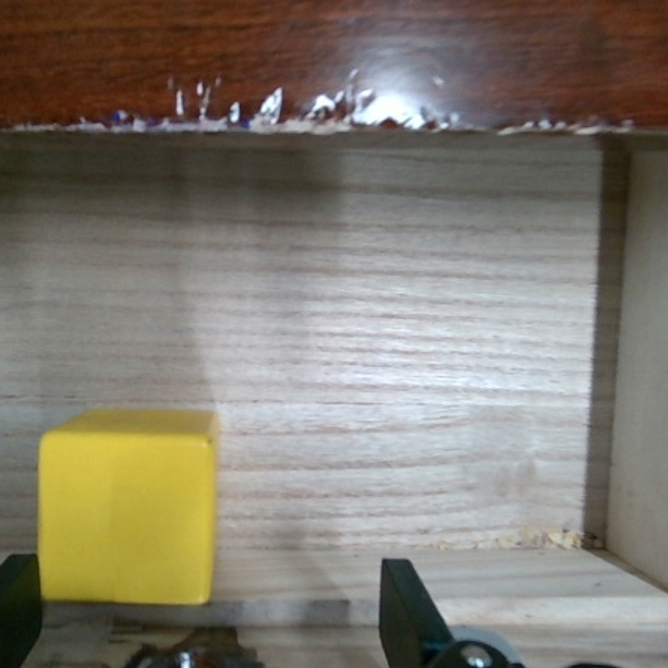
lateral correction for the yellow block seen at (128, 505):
Left.
